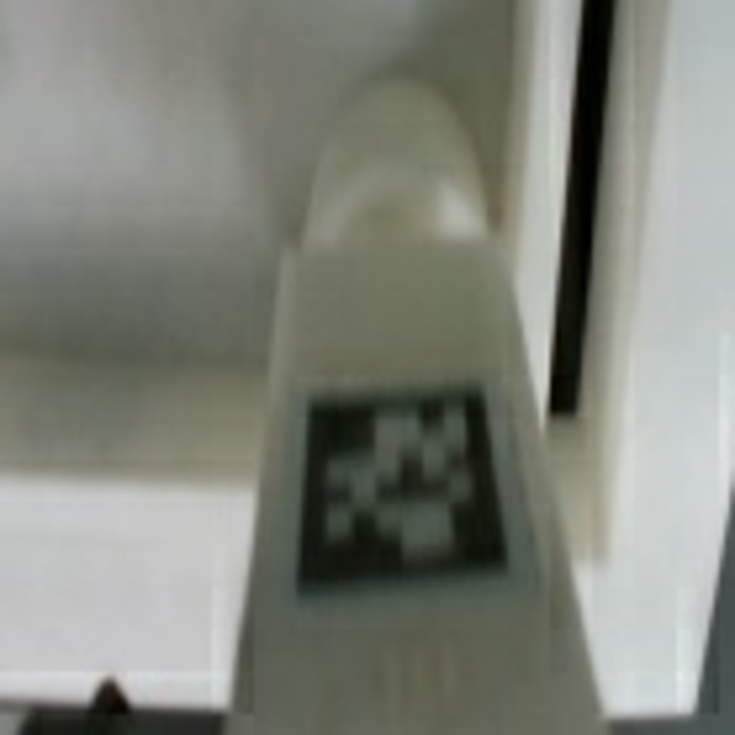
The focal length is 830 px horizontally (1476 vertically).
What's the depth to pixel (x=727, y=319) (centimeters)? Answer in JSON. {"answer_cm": 13.1}
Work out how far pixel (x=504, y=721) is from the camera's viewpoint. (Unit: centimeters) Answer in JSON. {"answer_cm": 6.9}
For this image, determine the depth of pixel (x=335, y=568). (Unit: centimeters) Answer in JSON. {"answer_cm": 8.1}
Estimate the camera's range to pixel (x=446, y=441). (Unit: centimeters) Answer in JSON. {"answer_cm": 8.9}
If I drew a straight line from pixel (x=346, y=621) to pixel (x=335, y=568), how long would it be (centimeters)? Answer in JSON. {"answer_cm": 0.5}
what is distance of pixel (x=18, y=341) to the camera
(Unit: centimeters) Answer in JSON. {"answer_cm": 16.5}
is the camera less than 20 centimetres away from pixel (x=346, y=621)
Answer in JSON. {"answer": true}
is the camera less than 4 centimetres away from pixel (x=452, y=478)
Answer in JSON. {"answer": false}
